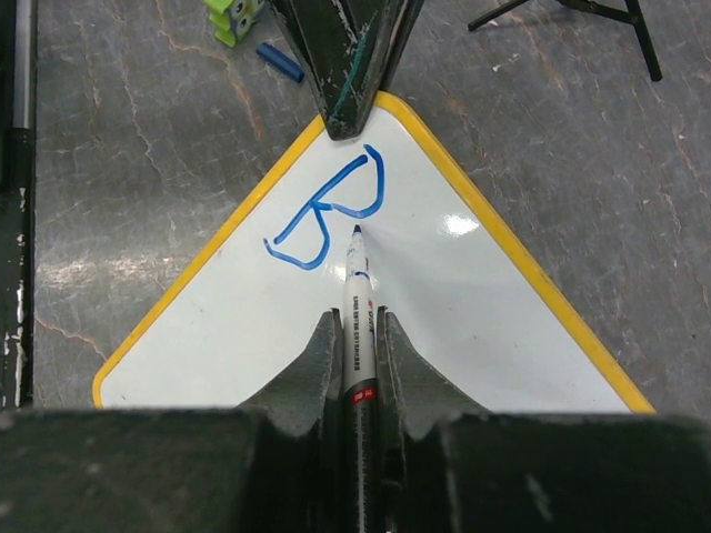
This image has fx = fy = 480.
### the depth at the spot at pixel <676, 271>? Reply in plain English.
Seen from the camera, the spot at pixel <676, 271> lies at a depth of 40.8 cm.

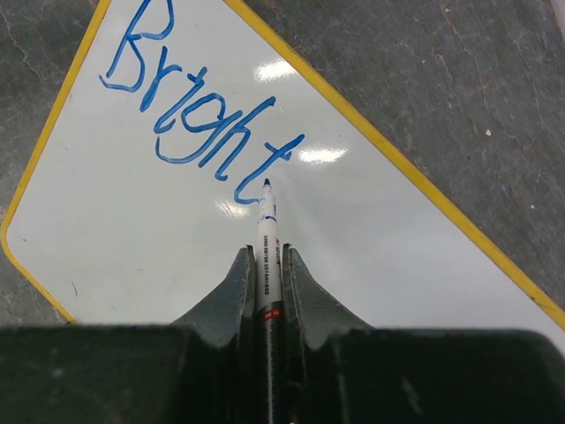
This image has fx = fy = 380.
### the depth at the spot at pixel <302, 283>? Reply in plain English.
Seen from the camera, the spot at pixel <302, 283> lies at a depth of 10.1 cm.

